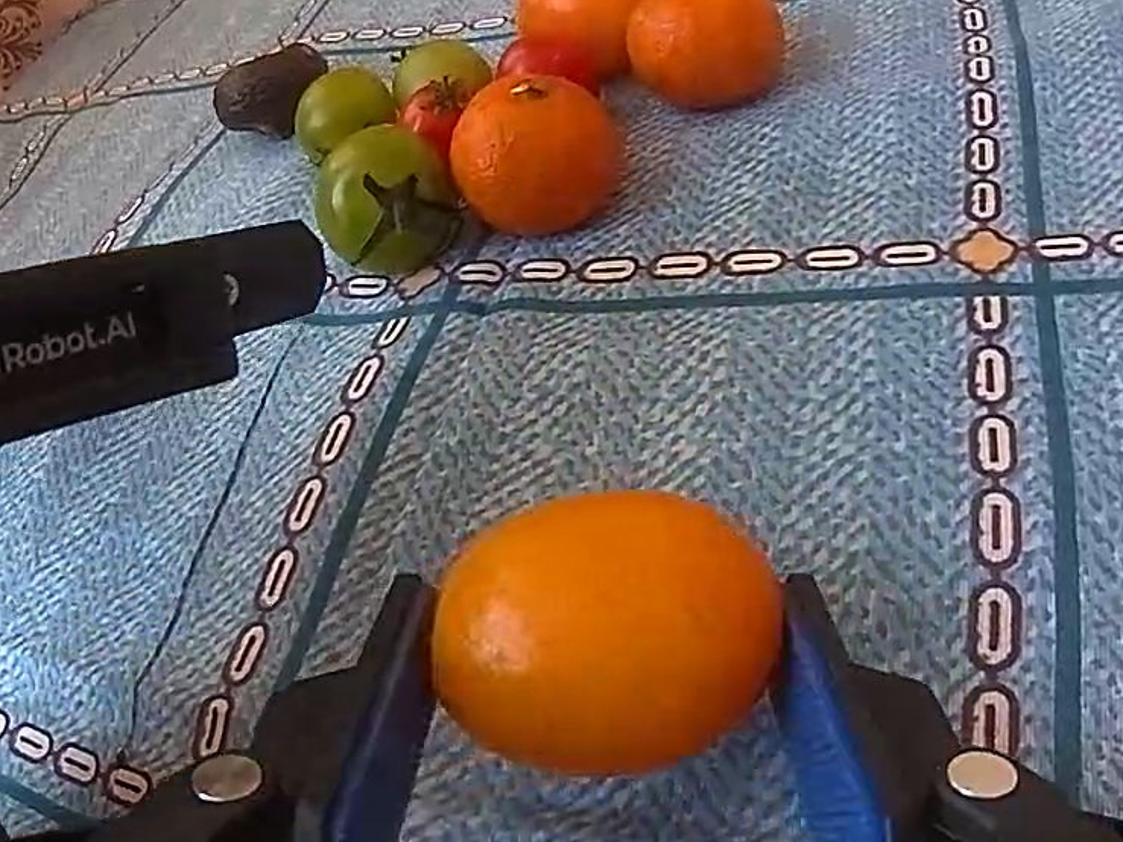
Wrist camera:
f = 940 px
Which direction should the green fruit near 382,204 be pushed, away from the camera or toward the camera, so it ends up the same distance from the lens as the oval orange fruit near 602,636?
toward the camera
Should the photographer's focus distance for the green fruit near 382,204 be set farther or nearer compared with that for the oval orange fruit near 602,636?
farther
Would moving the green fruit near 382,204 a bit to the left, as the camera sees it, bring it sideways closer to the oval orange fruit near 602,636?
no
Pulling a string tight with the oval orange fruit near 602,636 as the anchor and the green fruit near 382,204 as the far end, which way does it stretch in the image, left or right?
left
